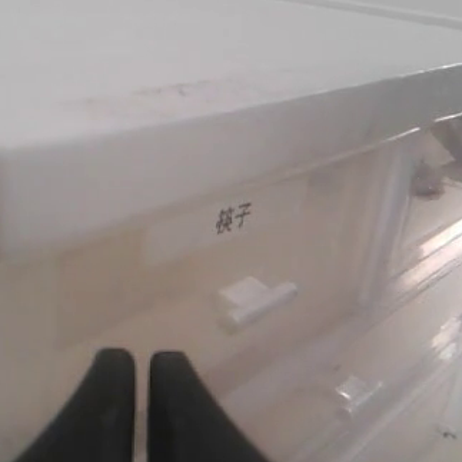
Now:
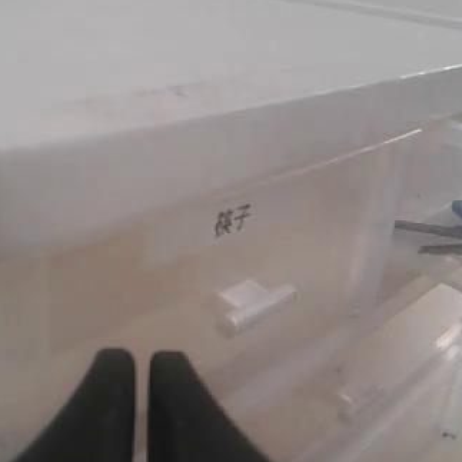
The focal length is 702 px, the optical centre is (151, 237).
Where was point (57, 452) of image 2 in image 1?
on the gripper
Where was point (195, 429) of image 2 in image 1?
on the gripper
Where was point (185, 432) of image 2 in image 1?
on the gripper
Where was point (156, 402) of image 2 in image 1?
on the gripper
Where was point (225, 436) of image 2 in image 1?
on the gripper
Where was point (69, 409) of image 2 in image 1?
on the gripper
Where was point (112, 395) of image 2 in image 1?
on the gripper
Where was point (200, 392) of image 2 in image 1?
on the gripper
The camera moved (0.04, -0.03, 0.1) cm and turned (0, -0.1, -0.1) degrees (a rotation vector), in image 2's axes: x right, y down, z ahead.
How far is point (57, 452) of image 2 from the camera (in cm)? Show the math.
Same point in image 1: it moves with the camera, so can't triangulate
Estimated depth ≈ 8.1 cm
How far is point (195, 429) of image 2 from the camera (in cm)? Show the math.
Same point in image 1: it moves with the camera, so can't triangulate
Estimated depth ≈ 8.8 cm
